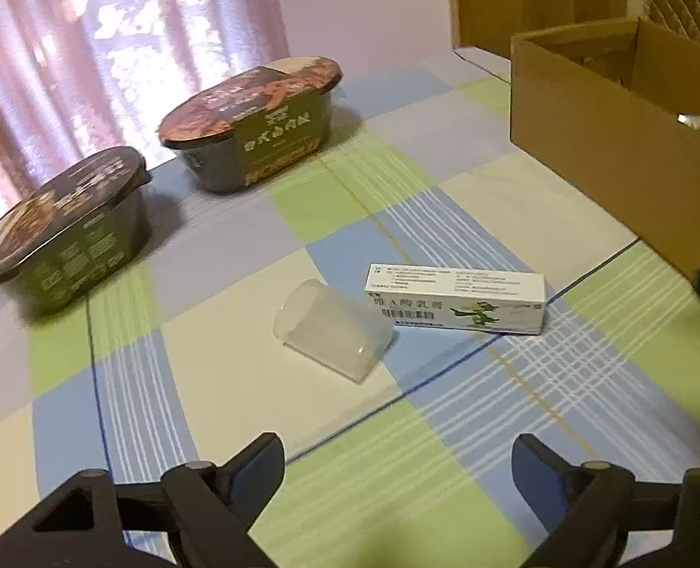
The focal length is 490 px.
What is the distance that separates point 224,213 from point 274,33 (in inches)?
43.55

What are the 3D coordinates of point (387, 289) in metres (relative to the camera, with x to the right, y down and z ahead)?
(0.025, 0.004, 0.332)

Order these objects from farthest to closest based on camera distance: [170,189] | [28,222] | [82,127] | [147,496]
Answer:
1. [82,127]
2. [170,189]
3. [28,222]
4. [147,496]

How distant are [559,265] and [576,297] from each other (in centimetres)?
3.6

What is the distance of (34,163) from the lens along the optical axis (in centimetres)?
115.7

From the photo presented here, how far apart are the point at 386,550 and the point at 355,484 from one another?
4.7cm

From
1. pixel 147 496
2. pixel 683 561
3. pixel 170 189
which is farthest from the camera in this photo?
pixel 170 189

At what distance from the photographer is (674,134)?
286 millimetres

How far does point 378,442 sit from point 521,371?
109mm

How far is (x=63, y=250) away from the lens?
39.5 cm

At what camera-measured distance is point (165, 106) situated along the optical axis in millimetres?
1346

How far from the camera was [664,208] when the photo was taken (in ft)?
1.086

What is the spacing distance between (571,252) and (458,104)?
0.291 meters

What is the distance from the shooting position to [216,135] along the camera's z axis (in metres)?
0.435

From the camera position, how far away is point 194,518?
75mm

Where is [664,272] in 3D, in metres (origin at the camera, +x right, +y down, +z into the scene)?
(0.263, -0.015, 0.346)

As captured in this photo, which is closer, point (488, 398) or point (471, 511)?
point (471, 511)

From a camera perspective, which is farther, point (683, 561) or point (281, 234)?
point (281, 234)

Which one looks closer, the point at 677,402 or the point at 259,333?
the point at 677,402

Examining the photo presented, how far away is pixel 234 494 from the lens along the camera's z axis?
0.341ft

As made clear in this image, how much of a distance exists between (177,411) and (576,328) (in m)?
0.303

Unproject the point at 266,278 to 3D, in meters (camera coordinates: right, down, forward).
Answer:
(-0.073, -0.006, 0.415)

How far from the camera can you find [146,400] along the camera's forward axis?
34.7 cm
